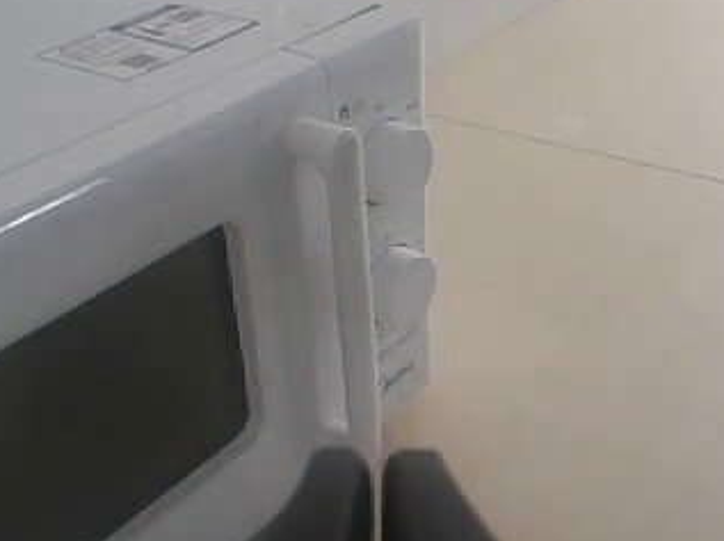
[INFO] farther one between pixel (291, 135) and pixel (551, 206): pixel (551, 206)
[INFO] pixel (551, 206) ↔ pixel (485, 154) distance: 119mm
[INFO] depth to pixel (314, 535): 94mm
[INFO] closest to lens, pixel (485, 154) or pixel (658, 69): pixel (485, 154)
[INFO] pixel (585, 233) distance to camera: 892mm
[INFO] pixel (613, 247) range from camera: 871mm
[INFO] distance between pixel (658, 69) and pixel (613, 247): 394mm
